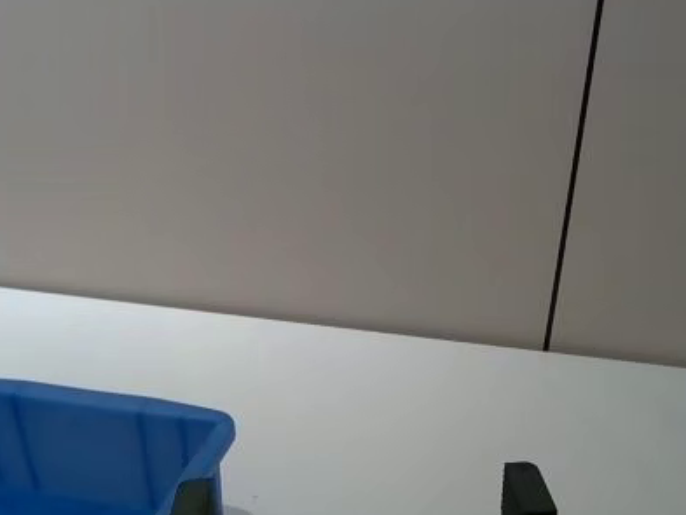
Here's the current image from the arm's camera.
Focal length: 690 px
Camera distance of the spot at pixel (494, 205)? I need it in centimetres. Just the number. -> 52
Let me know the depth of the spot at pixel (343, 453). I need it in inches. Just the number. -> 17
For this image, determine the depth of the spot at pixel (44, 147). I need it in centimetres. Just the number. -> 57
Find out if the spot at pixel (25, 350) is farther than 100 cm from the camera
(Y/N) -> N
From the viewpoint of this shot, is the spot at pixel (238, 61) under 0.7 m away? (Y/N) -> Y
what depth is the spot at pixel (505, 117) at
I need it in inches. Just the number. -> 19
